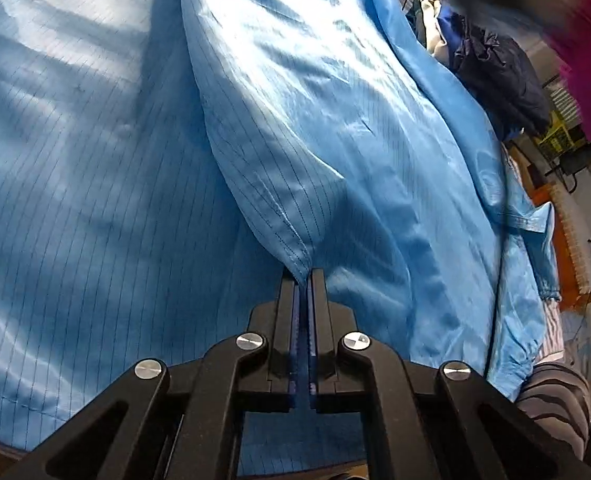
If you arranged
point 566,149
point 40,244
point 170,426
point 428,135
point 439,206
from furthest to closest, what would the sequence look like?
point 566,149, point 428,135, point 439,206, point 40,244, point 170,426

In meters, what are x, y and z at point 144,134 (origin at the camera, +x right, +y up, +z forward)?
(-0.080, 0.053, 0.149)

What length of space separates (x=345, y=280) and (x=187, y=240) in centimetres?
8.3

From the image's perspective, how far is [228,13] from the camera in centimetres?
19.4

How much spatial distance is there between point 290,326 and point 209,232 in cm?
7.7

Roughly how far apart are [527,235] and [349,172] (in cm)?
39.0

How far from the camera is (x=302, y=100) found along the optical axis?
8.43 inches

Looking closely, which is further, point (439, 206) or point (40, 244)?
point (439, 206)

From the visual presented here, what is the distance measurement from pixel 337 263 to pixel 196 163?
0.298ft

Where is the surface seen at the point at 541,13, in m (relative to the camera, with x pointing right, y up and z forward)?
(0.111, 0.095, 0.084)

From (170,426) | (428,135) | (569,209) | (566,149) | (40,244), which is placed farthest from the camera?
(566,149)

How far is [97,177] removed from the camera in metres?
0.129

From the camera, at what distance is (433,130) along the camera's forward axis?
37.0 cm

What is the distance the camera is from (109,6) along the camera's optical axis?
160 mm

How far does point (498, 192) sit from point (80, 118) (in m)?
0.470

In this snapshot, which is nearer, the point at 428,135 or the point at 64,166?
the point at 64,166

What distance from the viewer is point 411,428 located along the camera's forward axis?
0.053 m

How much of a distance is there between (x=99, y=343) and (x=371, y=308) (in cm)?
13.4

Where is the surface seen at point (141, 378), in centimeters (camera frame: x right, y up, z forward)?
(-3.6, -3.4, 6.5)

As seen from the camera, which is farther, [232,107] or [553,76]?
[553,76]

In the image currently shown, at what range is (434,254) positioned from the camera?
0.247 meters

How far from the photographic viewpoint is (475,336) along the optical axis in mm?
250

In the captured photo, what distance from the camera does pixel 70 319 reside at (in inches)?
4.05
